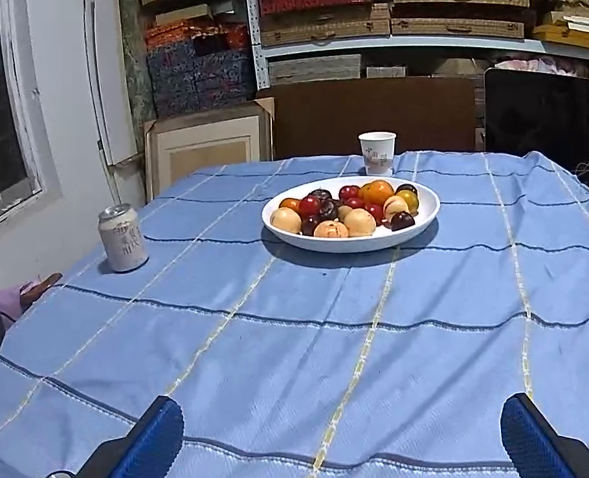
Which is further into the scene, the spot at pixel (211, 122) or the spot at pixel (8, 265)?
spot at pixel (211, 122)
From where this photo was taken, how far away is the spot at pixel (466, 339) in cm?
32.9
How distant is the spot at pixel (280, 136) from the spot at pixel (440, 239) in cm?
127.4
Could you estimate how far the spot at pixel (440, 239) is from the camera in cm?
51.3
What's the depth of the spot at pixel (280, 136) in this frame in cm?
167.9
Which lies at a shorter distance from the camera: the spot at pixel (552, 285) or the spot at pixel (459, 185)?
spot at pixel (552, 285)
